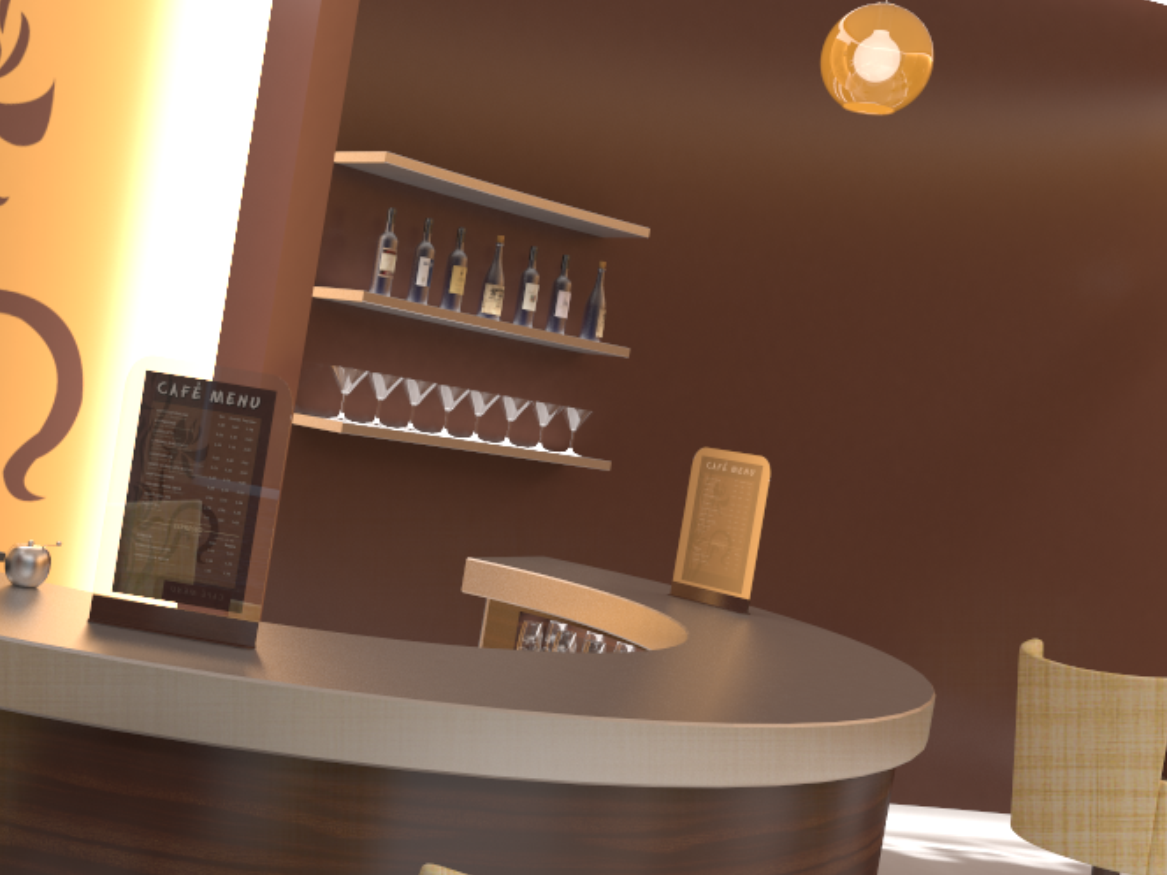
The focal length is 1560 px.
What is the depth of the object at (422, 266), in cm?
525.0
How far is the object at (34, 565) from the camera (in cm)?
260.7
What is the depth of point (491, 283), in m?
5.441
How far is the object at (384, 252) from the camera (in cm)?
513.1
